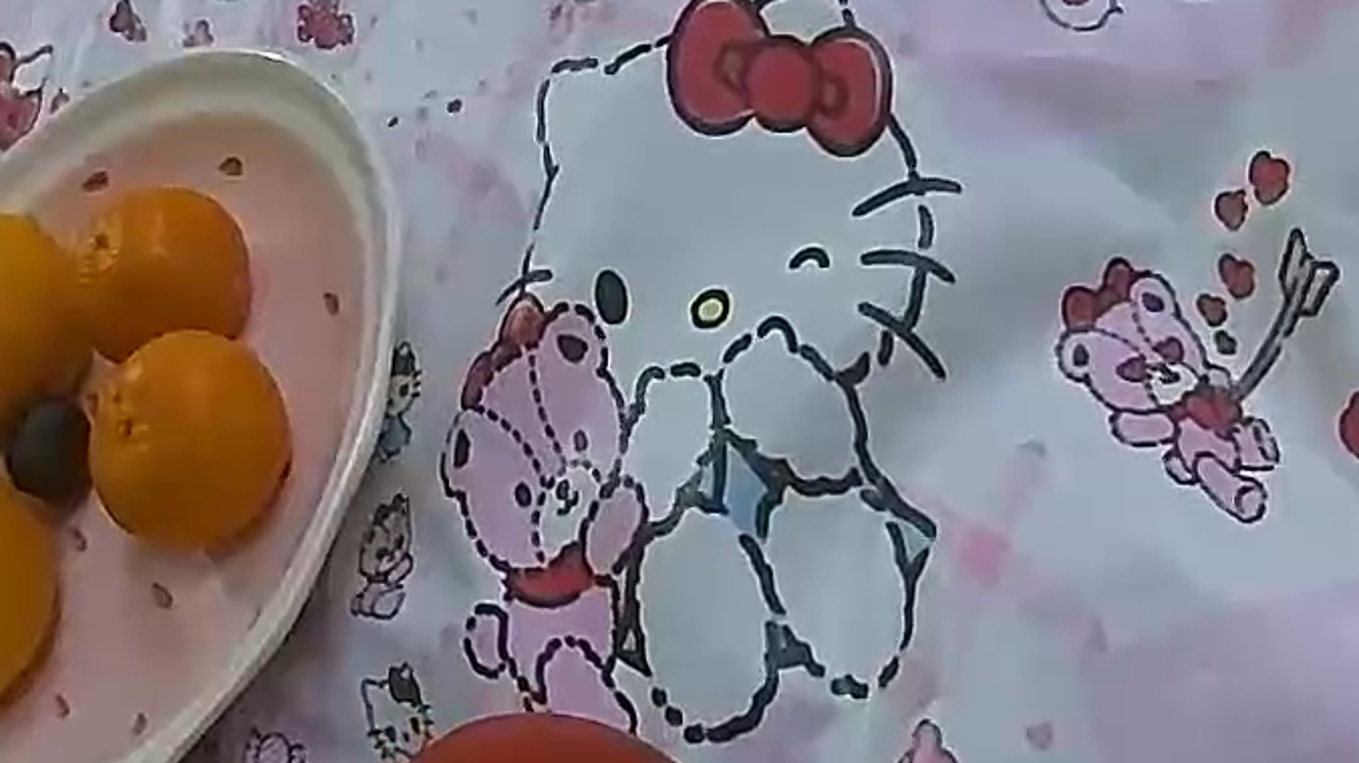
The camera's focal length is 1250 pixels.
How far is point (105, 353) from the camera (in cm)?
26.8
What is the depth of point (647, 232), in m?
0.217
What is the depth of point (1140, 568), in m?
0.165
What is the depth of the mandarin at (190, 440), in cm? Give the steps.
Physical span ≈ 4.4 cm
Endpoints: (190, 331), (190, 548)
Span in the image = 548 − 331 = 217 px
Depth = focal length × physical span / span in the image = 1250 × 4.4 / 217 = 25.3 cm
